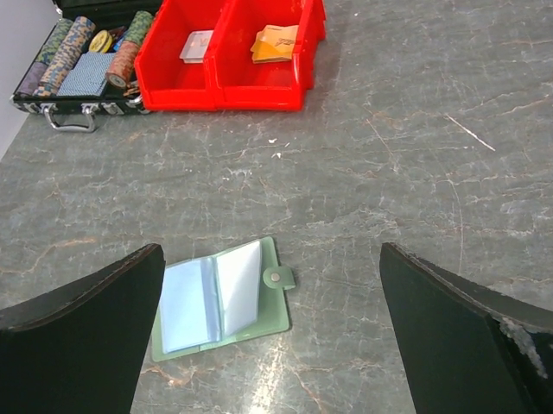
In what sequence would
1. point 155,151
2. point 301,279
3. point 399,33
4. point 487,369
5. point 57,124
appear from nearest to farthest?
point 487,369, point 301,279, point 399,33, point 155,151, point 57,124

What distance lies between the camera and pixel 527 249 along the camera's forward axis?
0.344 m

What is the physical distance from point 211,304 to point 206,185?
0.159 m

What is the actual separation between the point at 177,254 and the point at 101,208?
0.156 m

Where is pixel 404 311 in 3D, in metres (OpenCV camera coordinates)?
(0.042, 0.035, 0.123)

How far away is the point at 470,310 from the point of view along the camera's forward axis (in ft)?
0.269

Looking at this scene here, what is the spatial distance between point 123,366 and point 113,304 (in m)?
0.021

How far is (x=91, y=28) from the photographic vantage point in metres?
0.680

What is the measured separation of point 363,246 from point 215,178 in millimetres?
211

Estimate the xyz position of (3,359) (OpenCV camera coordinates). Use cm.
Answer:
(-4.6, 2.5, 6.1)

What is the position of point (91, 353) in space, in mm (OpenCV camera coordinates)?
(-45, 36, 90)

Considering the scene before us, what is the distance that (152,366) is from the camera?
1.326ft

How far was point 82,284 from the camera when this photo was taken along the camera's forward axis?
9.9cm

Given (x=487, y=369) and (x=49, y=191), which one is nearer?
(x=487, y=369)

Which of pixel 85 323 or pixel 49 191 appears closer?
pixel 85 323

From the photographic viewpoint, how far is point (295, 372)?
359mm

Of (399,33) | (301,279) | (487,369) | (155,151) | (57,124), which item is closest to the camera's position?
(487,369)

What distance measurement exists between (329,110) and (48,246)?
0.434 meters

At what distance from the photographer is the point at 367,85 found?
0.477 m

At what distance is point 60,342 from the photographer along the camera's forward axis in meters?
0.078

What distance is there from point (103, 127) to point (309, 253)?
0.412 m

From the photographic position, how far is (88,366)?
89mm

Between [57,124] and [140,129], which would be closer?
[140,129]
